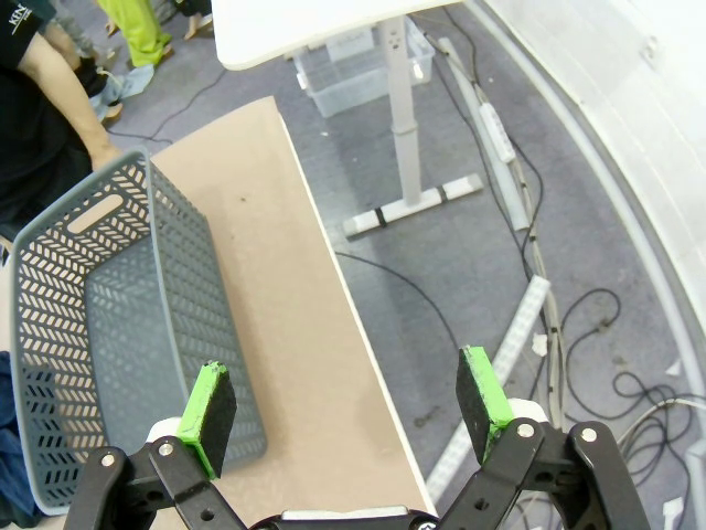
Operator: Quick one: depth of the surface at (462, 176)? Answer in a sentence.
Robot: From the lens, the surface at (462, 176) is about 1.38 m away.
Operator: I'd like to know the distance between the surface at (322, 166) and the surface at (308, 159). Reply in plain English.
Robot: Straight-line distance, the surface at (322, 166) to the surface at (308, 159): 0.07 m.
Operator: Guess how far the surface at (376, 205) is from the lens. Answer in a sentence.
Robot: The surface at (376, 205) lies at roughly 1.41 m from the camera.
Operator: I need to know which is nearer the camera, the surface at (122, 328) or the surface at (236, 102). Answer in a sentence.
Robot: Weighing the surface at (122, 328) against the surface at (236, 102) for camera distance, the nearer is the surface at (122, 328).
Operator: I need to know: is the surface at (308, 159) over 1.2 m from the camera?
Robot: Yes
